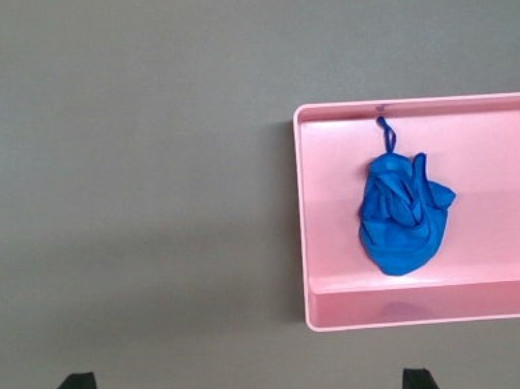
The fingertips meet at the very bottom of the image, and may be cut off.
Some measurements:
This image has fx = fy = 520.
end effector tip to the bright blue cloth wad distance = 0.45 metres
